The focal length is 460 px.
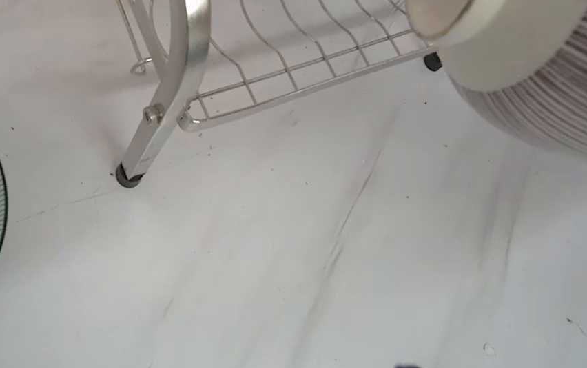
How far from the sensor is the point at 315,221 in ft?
1.124

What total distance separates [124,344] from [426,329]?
0.698ft

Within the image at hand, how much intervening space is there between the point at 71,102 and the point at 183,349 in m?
0.153

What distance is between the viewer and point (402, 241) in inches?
14.89

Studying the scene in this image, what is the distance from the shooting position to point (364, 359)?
331 millimetres

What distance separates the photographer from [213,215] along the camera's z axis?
30.0 cm

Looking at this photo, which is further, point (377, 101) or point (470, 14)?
point (377, 101)

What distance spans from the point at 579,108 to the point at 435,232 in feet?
0.813

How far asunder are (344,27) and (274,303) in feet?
0.770

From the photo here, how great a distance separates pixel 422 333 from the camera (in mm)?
363

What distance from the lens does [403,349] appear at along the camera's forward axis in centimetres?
35.0

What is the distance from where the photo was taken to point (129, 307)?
0.255 m

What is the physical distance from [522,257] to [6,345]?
39.1 centimetres

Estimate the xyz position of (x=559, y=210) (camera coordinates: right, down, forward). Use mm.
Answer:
(221, 18, 489)

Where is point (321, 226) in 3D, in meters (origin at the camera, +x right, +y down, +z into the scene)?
(0.015, 0.026, 0.344)

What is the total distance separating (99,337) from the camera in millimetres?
241

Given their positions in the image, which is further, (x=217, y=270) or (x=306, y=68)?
(x=306, y=68)

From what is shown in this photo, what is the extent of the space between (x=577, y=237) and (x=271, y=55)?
1.016ft

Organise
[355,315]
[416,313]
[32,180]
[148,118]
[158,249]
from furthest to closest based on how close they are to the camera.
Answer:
[416,313], [355,315], [158,249], [32,180], [148,118]

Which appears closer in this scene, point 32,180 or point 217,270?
point 32,180

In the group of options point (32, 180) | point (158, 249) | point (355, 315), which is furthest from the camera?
point (355, 315)

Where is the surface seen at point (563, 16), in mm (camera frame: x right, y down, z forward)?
(71, -44, 147)

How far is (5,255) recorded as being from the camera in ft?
0.735
